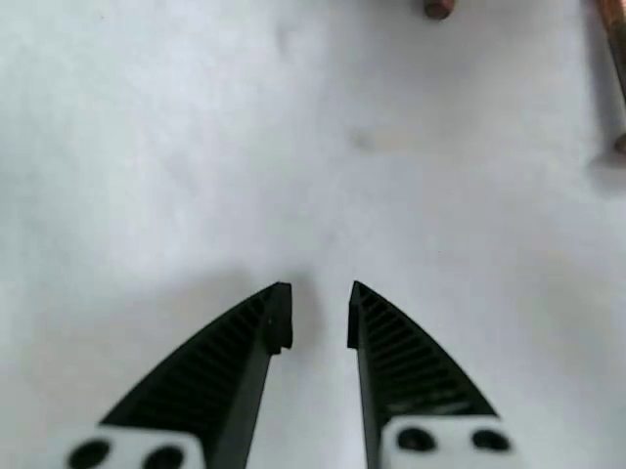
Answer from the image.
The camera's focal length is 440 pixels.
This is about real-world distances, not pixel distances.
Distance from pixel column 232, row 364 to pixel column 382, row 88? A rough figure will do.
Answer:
103 mm
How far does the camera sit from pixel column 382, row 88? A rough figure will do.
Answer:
150 mm
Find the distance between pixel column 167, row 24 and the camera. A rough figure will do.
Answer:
156 mm
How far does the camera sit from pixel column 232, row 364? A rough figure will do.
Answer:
98 mm
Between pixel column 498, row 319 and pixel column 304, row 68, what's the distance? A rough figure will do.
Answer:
105 mm
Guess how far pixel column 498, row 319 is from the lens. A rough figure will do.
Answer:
140 mm
